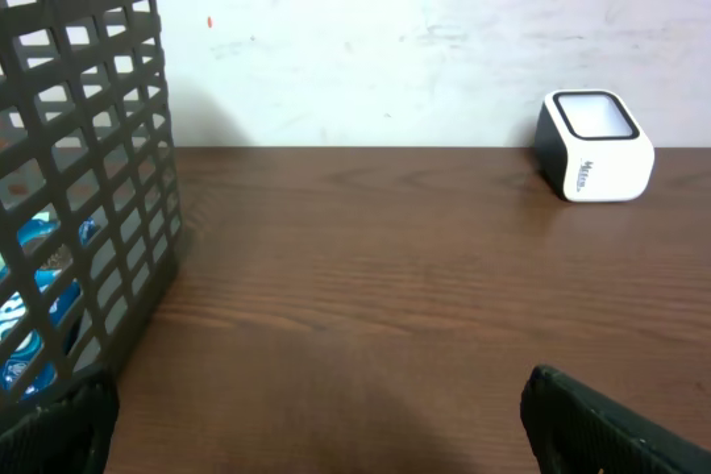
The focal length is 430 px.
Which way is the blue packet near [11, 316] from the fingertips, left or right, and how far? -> left: 14 cm
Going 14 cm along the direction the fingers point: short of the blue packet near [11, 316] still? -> nope
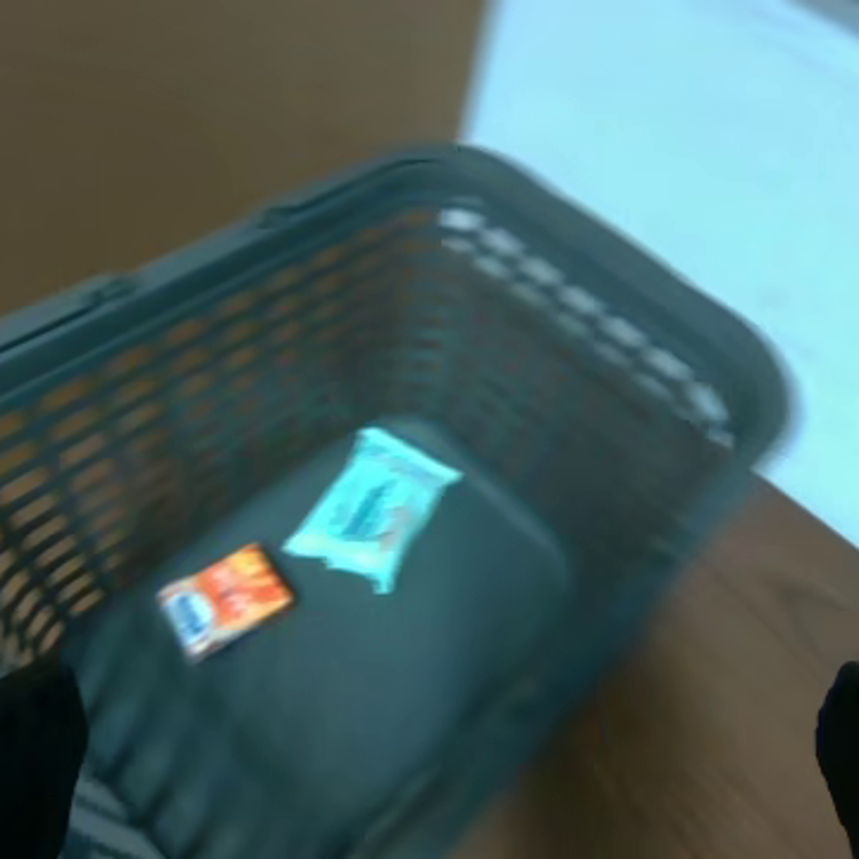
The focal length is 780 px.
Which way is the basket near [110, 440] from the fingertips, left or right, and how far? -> left: 19 cm
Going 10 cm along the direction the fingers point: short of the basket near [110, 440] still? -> yep
